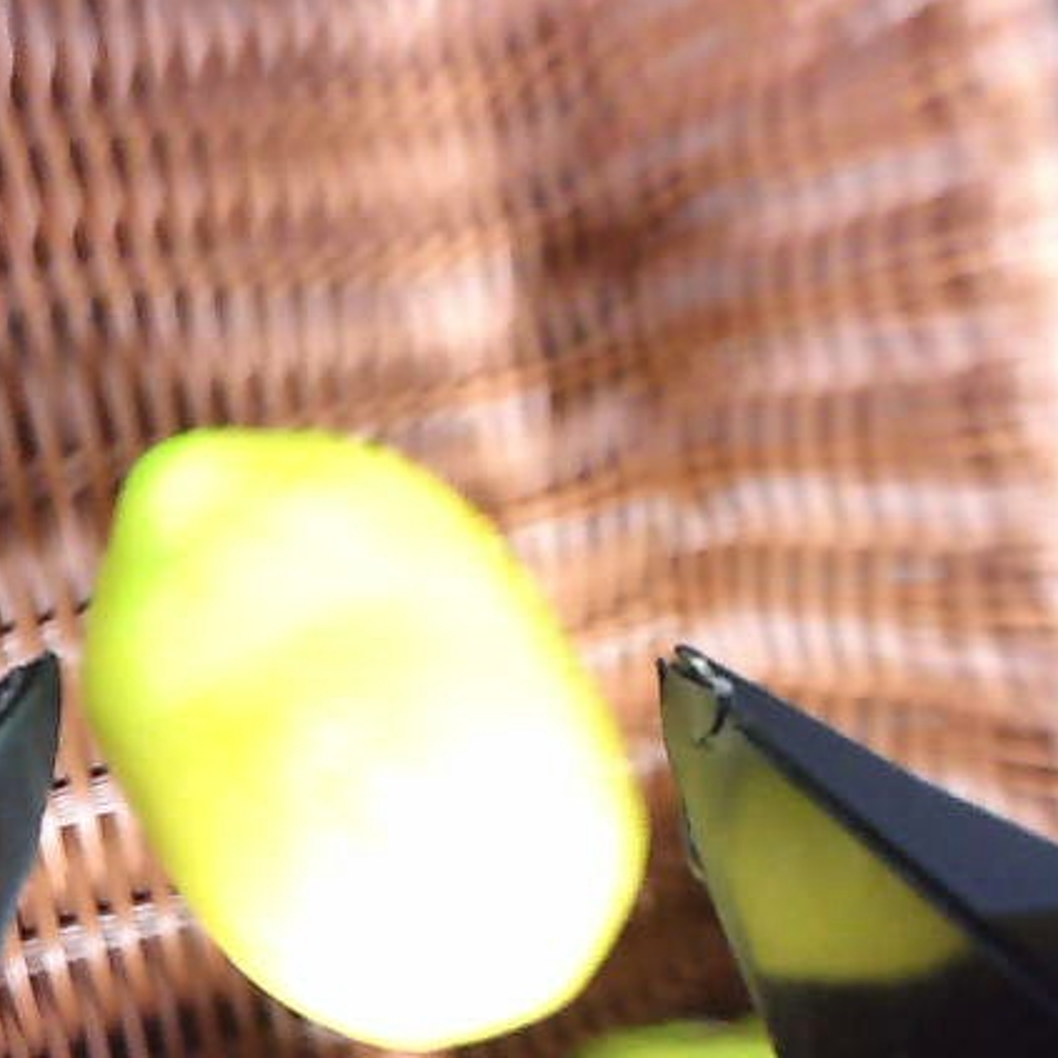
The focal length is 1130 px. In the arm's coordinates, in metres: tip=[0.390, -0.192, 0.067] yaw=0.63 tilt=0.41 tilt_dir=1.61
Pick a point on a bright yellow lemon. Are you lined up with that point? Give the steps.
Bright yellow lemon: pixel (361, 734)
Spot straight below the gripper: (365, 688)
Gap right in the picture ≈ -0.003 m
Gap up in the picture ≈ -0.002 m
Picture right, in the arm's axes = (cos(yaw), sin(yaw)) = (cos(0.63), sin(0.63)) = (0.808, 0.589)
Picture up, in the arm's axes = (-sin(yaw), cos(yaw)) = (-0.589, 0.808)
Move = gap right · picture right + gap up · picture up = -0.003 · (0.808, 0.589) + (-0.002) · (-0.589, 0.808) = (-0.001, -0.003) m
Target = tip + move = (0.390, -0.192) + (-0.001, -0.003) = (0.389, -0.195) m
Distance to move = √((-0.001)² + (-0.003)²) = 0.003 m
Lined up (within 0.02 m)? 0.003 < 0.02, so yes
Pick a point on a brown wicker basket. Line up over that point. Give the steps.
Brown wicker basket: pixel (599, 261)
Spot straight below the gripper: (365, 688)
Gap right in the picture ≈ 0.050 m
Gap up in the picture ≈ 0.058 m
Picture right, in the arm's axes = (cos(yaw), sin(yaw)) = (cos(0.63), sin(0.63)) = (0.808, 0.589)
Picture up, in the arm's axes = (-sin(yaw), cos(yaw)) = (-0.589, 0.808)
Move = gap right · picture right + gap up · picture up = 0.050 · (0.808, 0.589) + 0.058 · (-0.589, 0.808) = (0.006, 0.076) m
Target = tip + move = (0.390, -0.192) + (0.006, 0.076) = (0.396, -0.116) m
Distance to move = √(0.006² + 0.076²) = 0.076 m
Lined up to begin with (within 0.02 m)? 0.076 ≥ 0.02, so no
